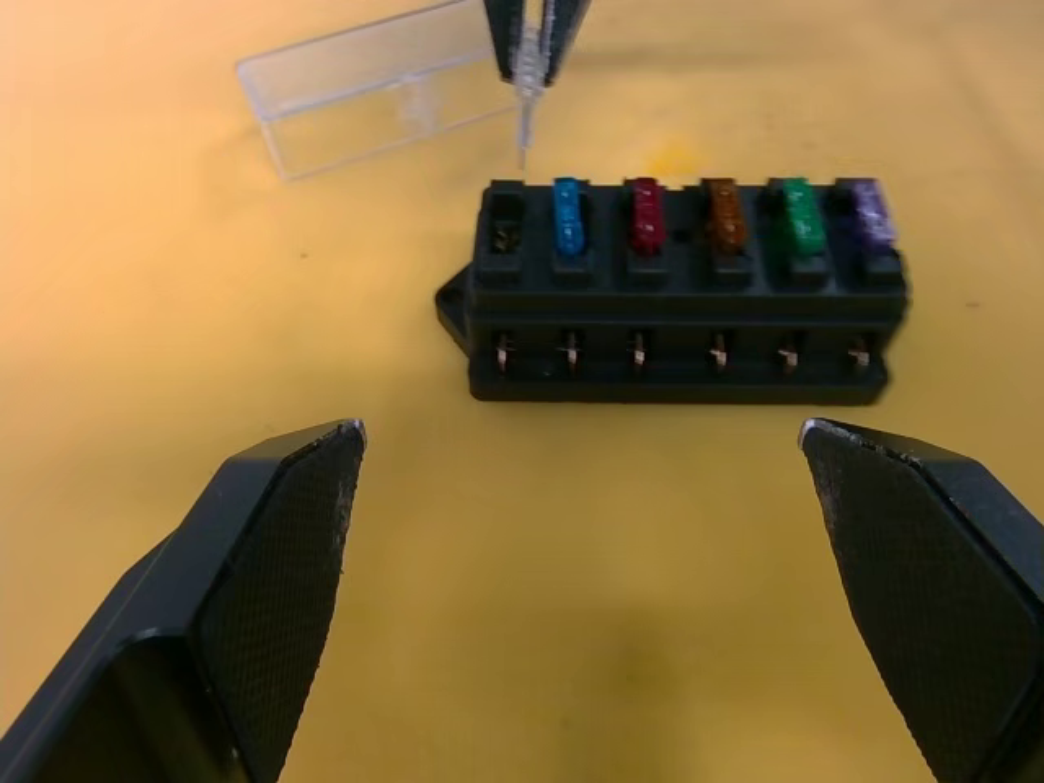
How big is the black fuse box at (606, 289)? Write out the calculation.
Real span ≈ 10.6 cm
Endpoints: (442, 288), (906, 292)
Apparent span = √((906 − 442)² + (292 − 288)²) = 464 px
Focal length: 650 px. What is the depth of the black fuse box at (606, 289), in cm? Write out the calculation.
Distance from the camera = focal length × real span / apparent span = 650 × 10.6 / 464 = 14.8 cm
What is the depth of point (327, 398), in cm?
15.2
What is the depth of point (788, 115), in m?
0.203
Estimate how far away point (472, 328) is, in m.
0.145
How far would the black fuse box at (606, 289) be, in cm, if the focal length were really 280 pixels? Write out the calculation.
Distance from the camera = focal length × real span / apparent span = 280 × 10.6 / 464 = 6.4 cm
